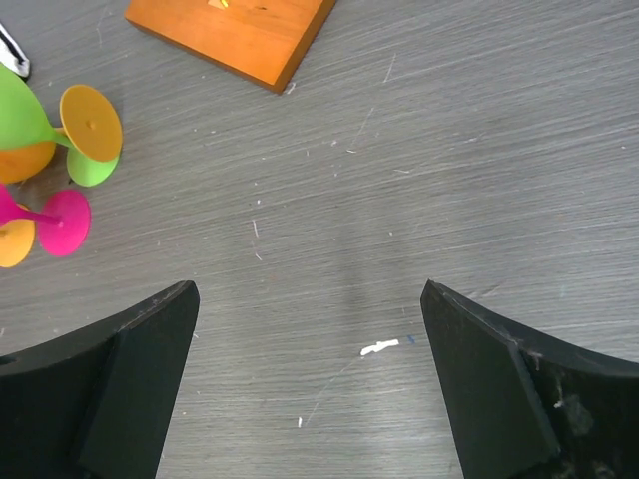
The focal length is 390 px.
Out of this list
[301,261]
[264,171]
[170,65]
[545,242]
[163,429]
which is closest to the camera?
[163,429]

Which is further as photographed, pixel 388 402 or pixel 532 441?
pixel 388 402

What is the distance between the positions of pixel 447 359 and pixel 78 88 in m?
0.41

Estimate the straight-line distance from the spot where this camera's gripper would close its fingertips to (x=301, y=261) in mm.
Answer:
193

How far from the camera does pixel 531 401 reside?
7.6cm

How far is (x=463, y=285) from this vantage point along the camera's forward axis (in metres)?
0.30

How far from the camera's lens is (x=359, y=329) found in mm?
319

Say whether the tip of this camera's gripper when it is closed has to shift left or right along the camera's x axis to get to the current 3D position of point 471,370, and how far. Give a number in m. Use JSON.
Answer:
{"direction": "right", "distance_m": 0.044}

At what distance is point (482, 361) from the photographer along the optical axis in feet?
0.32

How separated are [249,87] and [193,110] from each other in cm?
6.4

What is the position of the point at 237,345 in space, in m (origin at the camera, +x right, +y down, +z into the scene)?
(-0.068, 0.091, 0.348)

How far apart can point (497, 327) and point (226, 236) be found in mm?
301

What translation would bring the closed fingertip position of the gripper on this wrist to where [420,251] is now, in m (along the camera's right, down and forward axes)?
(0.087, -0.011, 0.164)

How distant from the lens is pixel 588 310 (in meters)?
0.27

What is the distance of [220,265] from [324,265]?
0.10 meters

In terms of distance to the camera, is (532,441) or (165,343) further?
(165,343)

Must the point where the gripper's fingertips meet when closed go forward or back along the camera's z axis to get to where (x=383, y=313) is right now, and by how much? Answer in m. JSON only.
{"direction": "forward", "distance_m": 0.166}

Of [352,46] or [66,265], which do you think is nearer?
[352,46]

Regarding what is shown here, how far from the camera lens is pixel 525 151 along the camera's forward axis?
0.30 meters

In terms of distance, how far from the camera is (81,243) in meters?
0.42

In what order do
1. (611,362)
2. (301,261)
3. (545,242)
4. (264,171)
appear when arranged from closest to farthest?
(611,362), (545,242), (301,261), (264,171)

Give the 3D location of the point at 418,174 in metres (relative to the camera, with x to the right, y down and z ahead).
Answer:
(0.086, -0.057, 0.322)

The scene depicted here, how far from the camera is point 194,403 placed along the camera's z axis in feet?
1.16

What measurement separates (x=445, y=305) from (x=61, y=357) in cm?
10.4

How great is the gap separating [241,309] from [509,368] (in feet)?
0.95

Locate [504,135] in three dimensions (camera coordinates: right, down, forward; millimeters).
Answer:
(150, -86, 307)

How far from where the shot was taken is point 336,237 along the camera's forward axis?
0.34 metres
